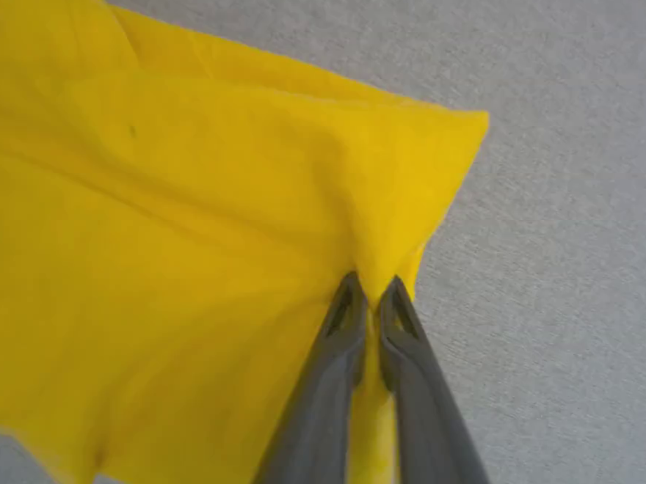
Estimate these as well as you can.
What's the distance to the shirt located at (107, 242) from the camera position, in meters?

0.131 m

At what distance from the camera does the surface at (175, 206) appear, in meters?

0.132 m

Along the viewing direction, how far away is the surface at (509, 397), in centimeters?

17.6 cm

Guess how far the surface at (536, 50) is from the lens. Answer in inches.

7.1 in

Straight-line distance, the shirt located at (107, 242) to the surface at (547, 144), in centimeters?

20.4 cm

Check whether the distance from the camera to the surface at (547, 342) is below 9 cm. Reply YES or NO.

NO

